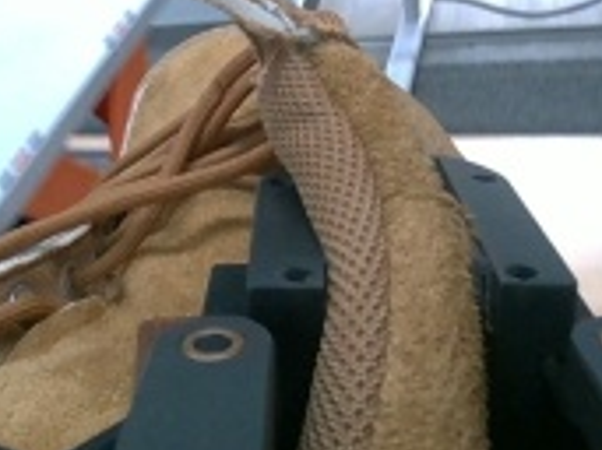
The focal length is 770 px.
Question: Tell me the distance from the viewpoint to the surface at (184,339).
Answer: 7.4 cm

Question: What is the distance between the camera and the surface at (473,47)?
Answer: 178.4 cm

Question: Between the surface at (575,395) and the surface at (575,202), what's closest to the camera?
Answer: the surface at (575,395)

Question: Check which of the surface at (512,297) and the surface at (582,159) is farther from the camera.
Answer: the surface at (582,159)

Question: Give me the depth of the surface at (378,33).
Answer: 187.2 cm

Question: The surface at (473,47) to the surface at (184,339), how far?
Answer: 181.4 cm

